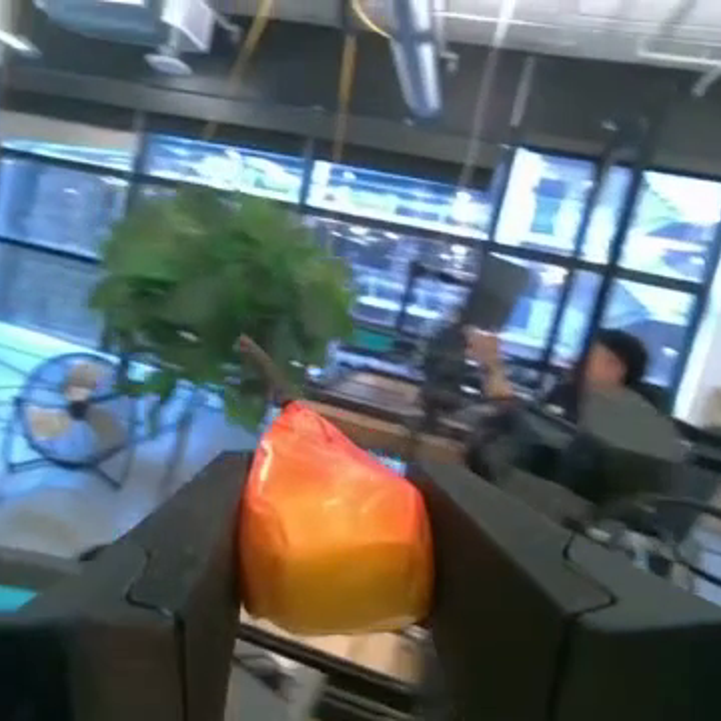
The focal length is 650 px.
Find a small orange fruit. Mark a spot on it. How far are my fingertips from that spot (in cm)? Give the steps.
Where the fingertips would meet: pixel (336, 480), depth ≈ 11.0 cm
Small orange fruit: pixel (333, 513), depth ≈ 8.3 cm
Ahead = object depth - fingertip depth = 8.3 - 11.0 = -2.7 cm
Right of the fingertips ≈ -0.3 cm
Down from the fingertips ≈ 0.0 cm
Total distance = √(ahead² + right² + down²) = √((-2.7)² + (-0.3)² + 0.0²) = 2.7 cm
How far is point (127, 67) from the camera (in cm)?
474.9
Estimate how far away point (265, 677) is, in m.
0.381
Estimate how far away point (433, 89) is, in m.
3.935
